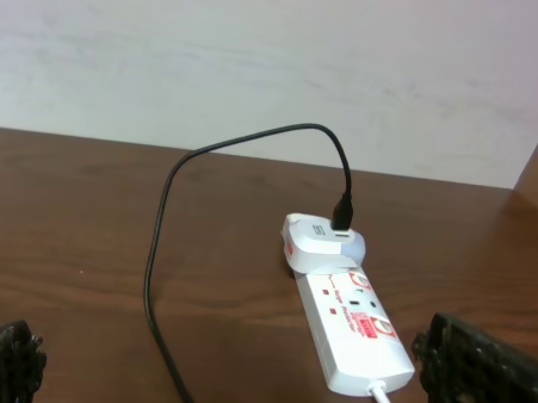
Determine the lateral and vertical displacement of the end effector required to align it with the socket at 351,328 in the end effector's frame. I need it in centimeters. Aligning the claw with the socket at 351,328 in the gripper's frame takes 9.7 cm to the right and 13.0 cm down.
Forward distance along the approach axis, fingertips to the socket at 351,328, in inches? In the gripper's forward direction, the gap from the tips to the socket at 351,328 measures 6.2 in.
